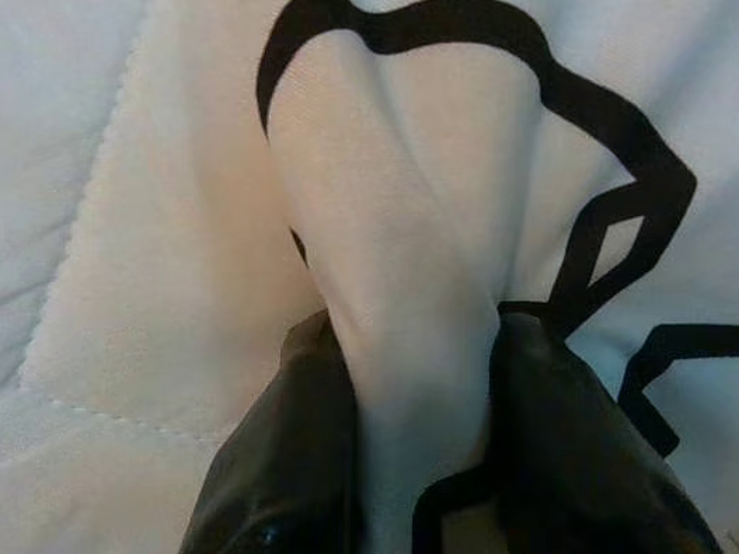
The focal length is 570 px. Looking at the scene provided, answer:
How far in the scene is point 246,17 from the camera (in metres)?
0.073

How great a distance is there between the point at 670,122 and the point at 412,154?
40 millimetres

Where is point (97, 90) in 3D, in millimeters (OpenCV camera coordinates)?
(-41, -28, 87)

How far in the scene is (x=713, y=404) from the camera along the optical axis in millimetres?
97

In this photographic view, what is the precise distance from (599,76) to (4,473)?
4.38 inches

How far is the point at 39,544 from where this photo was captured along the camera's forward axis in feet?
0.314

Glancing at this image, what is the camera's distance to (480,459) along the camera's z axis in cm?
7.4

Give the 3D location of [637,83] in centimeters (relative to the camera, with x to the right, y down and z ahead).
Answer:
(3.8, -2.7, 8.0)

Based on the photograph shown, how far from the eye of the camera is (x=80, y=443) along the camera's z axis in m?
0.096

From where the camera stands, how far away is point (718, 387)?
0.096m

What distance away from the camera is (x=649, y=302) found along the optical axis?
0.092 m

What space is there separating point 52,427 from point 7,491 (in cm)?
1.3

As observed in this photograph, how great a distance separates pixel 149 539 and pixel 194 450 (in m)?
0.018

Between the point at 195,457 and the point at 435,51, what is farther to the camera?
the point at 195,457

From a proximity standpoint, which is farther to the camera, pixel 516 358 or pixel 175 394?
pixel 175 394

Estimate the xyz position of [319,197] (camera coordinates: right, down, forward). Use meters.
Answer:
(-0.006, -0.010, 0.070)

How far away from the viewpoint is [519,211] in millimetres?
82

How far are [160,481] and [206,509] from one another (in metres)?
0.040

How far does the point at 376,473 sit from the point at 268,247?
0.039m

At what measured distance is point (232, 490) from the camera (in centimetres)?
6.3
